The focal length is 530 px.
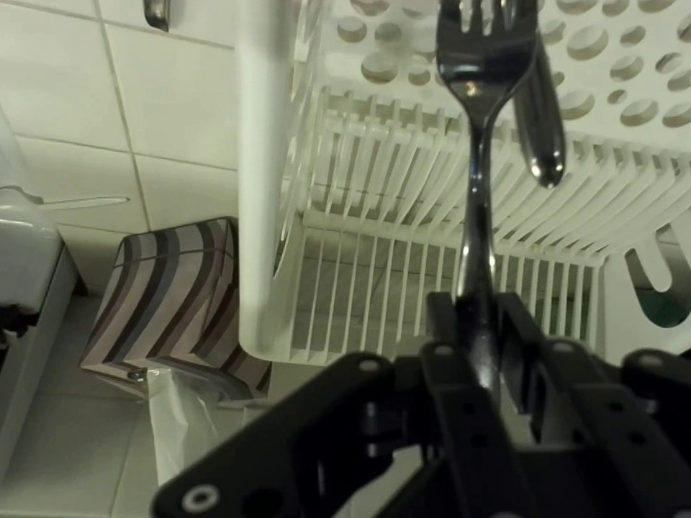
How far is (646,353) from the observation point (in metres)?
0.116

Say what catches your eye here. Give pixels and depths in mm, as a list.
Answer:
- metal fork [483,78]: 150 mm

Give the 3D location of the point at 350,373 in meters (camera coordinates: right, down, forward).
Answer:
(0.001, 0.025, 0.116)

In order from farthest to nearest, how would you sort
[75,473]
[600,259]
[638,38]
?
[75,473] > [600,259] > [638,38]

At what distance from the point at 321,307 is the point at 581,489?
1.533ft

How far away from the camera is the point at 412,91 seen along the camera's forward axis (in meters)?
0.338

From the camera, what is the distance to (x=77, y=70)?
0.360m

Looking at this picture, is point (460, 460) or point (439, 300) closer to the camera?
point (460, 460)

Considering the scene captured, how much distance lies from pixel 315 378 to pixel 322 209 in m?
0.334

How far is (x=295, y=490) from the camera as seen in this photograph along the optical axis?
87 mm

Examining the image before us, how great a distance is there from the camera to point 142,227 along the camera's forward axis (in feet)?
1.657

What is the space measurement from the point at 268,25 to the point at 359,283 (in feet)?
1.225

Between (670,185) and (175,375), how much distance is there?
15.64 inches

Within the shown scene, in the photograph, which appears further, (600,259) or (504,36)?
(600,259)

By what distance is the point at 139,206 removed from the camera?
1.569 ft

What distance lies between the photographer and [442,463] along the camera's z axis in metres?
0.086

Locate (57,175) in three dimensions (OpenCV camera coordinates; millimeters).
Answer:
(-234, -69, 450)

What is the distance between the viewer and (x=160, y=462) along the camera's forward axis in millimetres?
425
